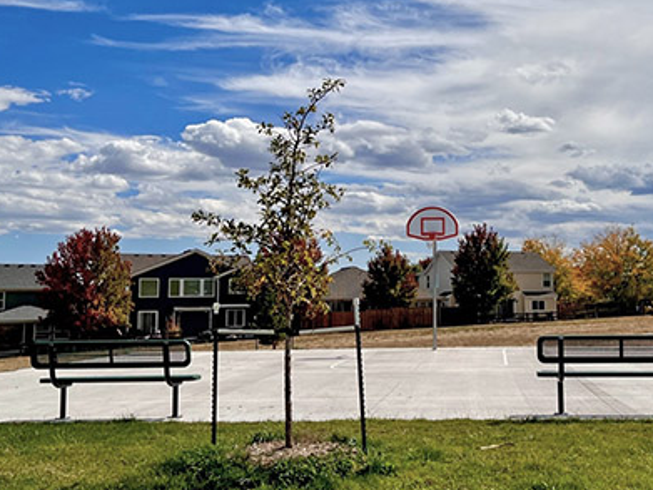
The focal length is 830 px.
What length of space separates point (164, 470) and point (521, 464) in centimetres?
280

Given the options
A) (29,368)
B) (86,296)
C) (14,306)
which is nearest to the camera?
(29,368)

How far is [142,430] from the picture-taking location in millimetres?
9018

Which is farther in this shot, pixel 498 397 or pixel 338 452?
pixel 498 397

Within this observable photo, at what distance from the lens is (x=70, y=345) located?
1123 cm

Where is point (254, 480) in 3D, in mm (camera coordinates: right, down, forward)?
(-511, 1726, 6322)

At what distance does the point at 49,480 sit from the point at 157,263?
5365 cm

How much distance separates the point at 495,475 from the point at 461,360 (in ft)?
42.3

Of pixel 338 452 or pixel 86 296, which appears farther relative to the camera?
pixel 86 296

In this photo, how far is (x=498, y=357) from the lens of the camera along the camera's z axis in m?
19.8

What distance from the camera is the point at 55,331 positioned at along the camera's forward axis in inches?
2094

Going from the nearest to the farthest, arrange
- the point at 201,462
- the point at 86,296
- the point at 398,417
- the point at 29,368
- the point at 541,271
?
the point at 201,462
the point at 398,417
the point at 29,368
the point at 86,296
the point at 541,271

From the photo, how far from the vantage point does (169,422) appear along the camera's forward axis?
957 cm

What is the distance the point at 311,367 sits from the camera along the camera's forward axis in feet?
59.0

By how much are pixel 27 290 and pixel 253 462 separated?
186 ft

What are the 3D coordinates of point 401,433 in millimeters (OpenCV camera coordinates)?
(731, 1812, 8067)

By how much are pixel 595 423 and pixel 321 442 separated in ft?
9.82

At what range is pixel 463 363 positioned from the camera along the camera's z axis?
17836mm

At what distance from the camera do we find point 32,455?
7874mm

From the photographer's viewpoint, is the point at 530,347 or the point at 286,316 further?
the point at 530,347

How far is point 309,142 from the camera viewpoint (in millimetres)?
7513

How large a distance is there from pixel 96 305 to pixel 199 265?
1100cm

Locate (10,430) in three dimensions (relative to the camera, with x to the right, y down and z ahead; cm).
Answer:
(-327, 193, 932)
